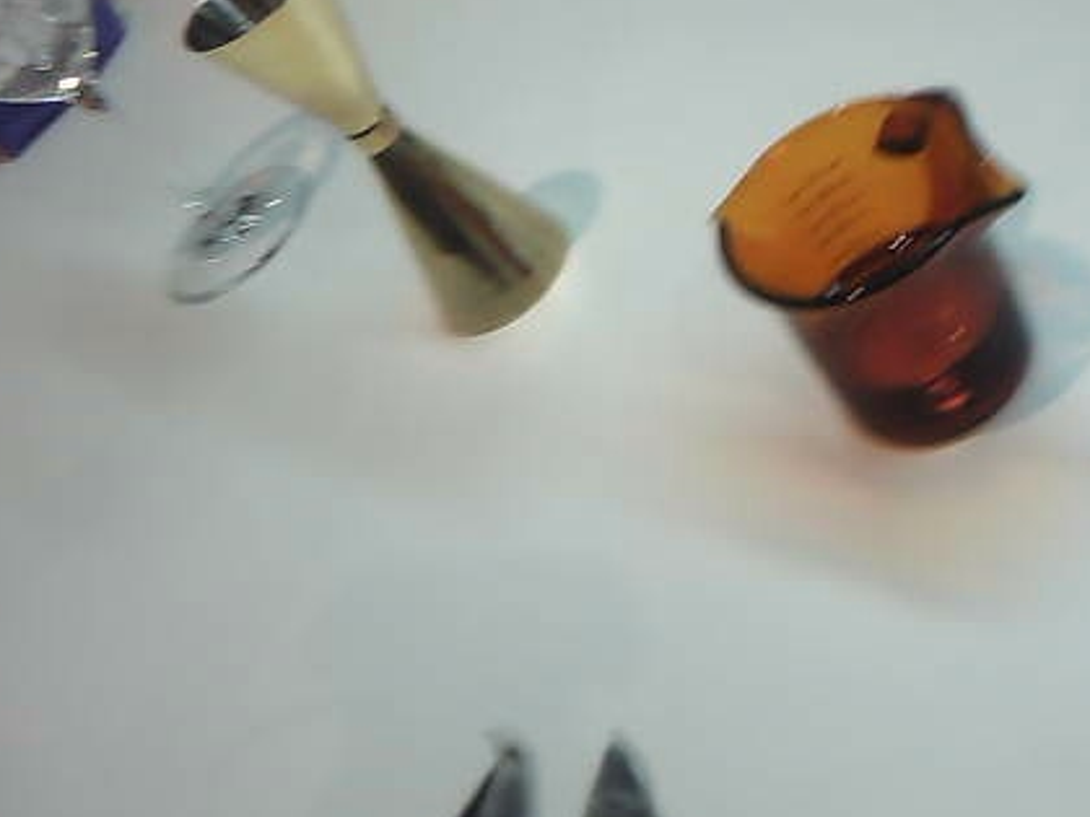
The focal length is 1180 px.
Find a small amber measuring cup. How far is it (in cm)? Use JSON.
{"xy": [857, 221], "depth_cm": 28.9}
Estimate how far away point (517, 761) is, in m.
0.278
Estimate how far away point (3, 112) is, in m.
0.707
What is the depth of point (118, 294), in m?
0.533
